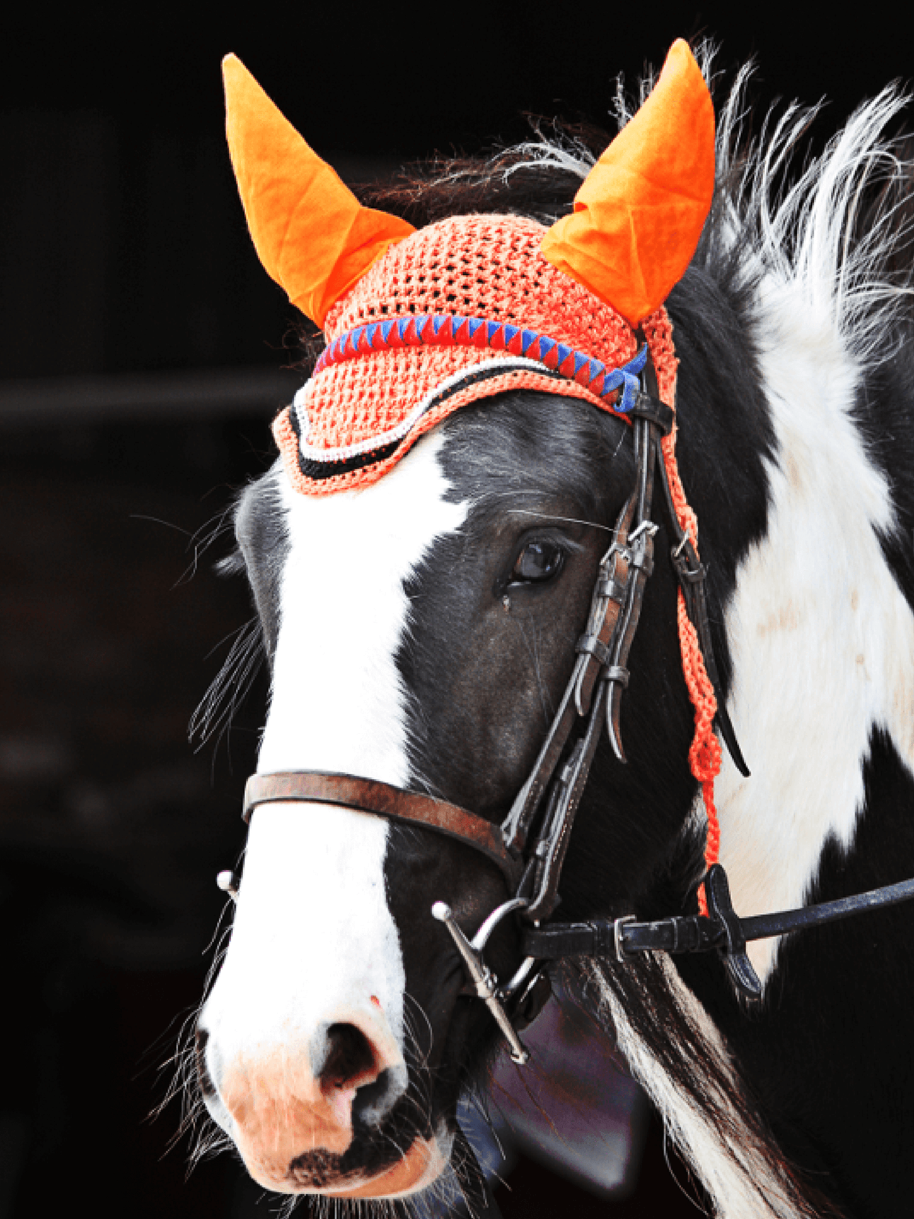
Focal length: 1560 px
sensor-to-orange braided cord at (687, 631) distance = 94.8 cm
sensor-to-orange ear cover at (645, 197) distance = 92.2 cm
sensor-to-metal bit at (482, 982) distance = 85.1 cm
